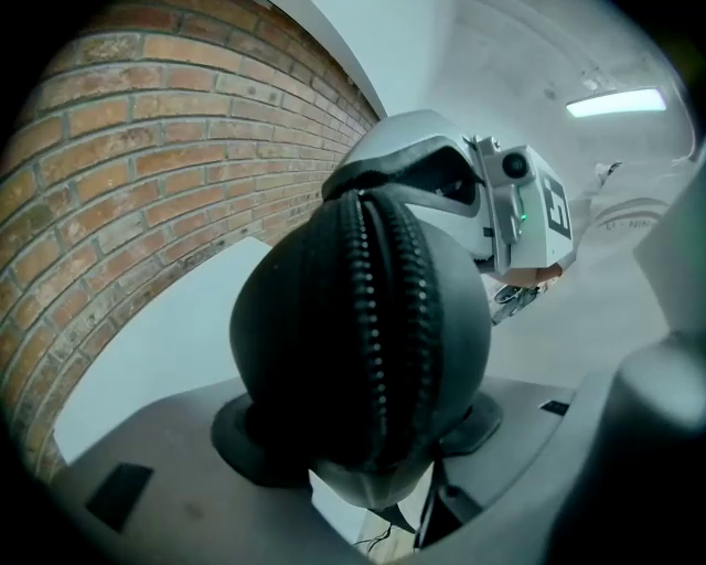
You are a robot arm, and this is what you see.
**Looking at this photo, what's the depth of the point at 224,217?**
Looks like 0.436 meters.

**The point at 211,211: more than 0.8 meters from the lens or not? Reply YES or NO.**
NO

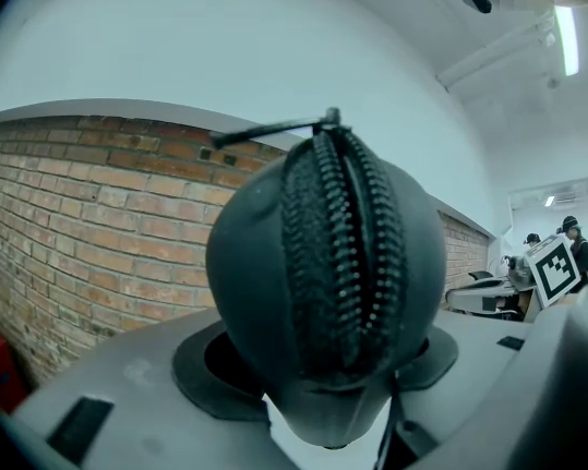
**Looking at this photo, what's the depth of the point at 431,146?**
Looks like 0.623 meters.

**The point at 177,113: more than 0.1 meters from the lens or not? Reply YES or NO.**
YES

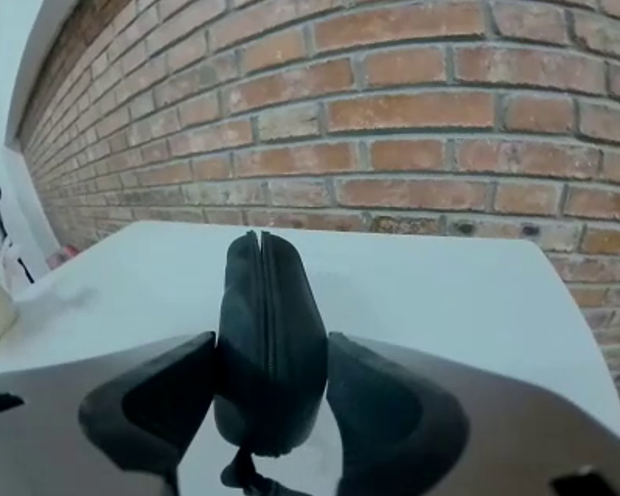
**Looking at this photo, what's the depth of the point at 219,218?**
Looks like 0.504 meters.

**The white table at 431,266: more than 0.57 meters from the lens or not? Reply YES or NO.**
NO

